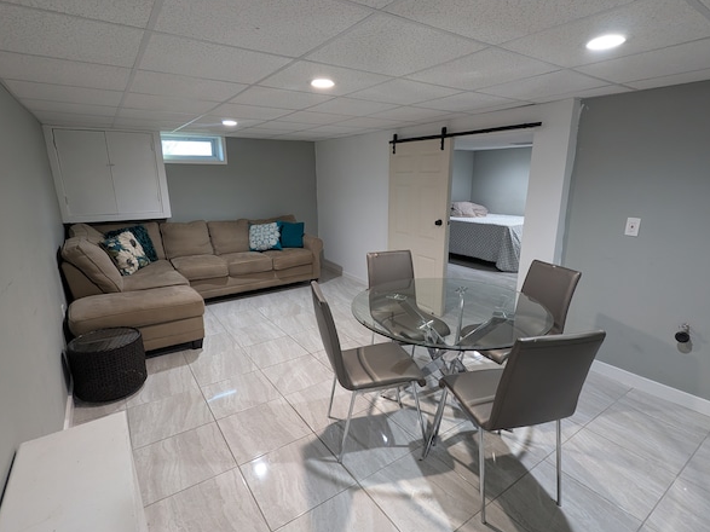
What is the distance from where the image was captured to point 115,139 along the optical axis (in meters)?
3.86

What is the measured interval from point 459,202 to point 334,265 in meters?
3.02

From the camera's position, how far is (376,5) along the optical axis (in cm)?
112

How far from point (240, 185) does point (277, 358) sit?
3.07 metres

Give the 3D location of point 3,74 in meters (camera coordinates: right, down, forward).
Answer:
(-1.79, -0.97, 1.78)

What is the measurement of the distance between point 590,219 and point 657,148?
575 millimetres

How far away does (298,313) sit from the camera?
3875 mm

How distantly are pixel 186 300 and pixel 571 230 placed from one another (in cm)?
316

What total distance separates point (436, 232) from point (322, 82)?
2074mm

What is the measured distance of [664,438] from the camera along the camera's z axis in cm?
202

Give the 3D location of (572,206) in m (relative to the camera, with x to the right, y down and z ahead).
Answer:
(1.67, -0.46, 2.67)

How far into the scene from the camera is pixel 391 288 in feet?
9.10

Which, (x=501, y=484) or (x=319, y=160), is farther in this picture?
(x=319, y=160)

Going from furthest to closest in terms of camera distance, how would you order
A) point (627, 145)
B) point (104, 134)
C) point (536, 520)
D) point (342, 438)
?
point (104, 134), point (627, 145), point (342, 438), point (536, 520)

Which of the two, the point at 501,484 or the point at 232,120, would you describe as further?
the point at 232,120

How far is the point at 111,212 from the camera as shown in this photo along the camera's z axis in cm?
396

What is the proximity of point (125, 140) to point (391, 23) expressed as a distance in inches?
150

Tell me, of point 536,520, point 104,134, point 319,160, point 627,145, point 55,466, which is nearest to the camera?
point 55,466

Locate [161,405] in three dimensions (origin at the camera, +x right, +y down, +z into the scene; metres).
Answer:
(-1.29, 0.93, 2.33)

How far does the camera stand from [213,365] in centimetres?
283

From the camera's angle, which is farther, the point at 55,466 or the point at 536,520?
the point at 536,520

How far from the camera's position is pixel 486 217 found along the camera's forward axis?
21.2ft

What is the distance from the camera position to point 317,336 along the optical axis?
3.31m
